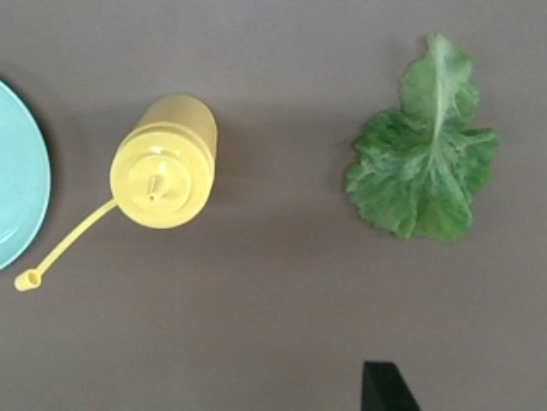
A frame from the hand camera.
(1) To carry something from the yellow squeeze bottle at [164, 166] over to the lettuce leaf, which direction in the camera image does the arm travel, left or right?
a. right
b. left
Solution: a
(2) If the yellow squeeze bottle at [164, 166] is going to bump into the lettuce leaf by moving sideways, it has to move which way in the picture, right or left?
a. left
b. right
Solution: b
